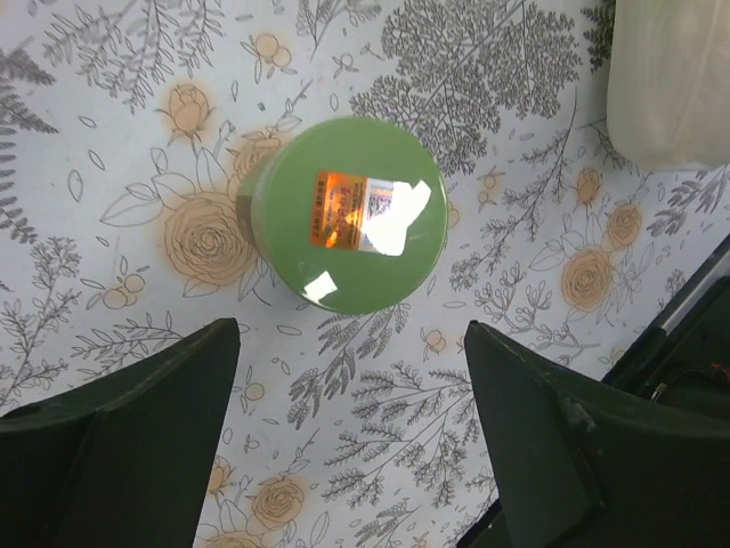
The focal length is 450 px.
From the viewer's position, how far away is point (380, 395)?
24.2 cm

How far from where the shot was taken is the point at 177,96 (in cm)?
18.7

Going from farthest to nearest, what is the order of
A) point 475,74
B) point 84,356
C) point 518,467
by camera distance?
point 475,74, point 84,356, point 518,467

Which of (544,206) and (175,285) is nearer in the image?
(175,285)

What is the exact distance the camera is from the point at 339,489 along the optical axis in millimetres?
244

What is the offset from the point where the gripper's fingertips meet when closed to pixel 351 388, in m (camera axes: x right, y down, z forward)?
(-0.001, 0.040, 0.087)

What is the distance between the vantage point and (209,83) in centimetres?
19.0

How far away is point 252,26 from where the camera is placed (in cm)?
19.1

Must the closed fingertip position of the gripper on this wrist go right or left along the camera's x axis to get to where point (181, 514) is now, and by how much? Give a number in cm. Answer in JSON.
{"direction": "left", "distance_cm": 3.9}

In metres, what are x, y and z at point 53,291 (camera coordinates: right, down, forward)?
(-0.127, 0.006, 0.185)

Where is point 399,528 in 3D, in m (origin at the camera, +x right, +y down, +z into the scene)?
(0.026, 0.147, 0.262)

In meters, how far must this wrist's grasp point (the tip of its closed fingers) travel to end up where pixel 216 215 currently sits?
0.092

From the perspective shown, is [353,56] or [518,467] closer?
[518,467]

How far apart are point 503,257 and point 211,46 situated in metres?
0.179

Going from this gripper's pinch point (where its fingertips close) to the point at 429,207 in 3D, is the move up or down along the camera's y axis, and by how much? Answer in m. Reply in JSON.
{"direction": "up", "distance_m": 0.036}

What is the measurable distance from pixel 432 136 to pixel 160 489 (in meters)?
0.193

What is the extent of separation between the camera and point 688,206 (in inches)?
11.35

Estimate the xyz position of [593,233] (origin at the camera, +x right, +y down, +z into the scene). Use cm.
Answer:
(14.3, -2.7, 26.8)

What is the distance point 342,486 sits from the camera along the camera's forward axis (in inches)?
9.64

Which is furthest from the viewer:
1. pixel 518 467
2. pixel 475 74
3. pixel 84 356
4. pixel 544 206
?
pixel 544 206

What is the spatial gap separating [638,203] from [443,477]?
20.6 cm

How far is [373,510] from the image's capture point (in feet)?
0.833

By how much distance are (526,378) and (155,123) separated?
0.569 ft

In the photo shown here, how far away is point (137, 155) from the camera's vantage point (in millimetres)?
186

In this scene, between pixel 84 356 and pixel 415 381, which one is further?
pixel 415 381

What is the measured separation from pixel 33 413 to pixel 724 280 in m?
0.391

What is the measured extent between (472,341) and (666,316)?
0.771ft
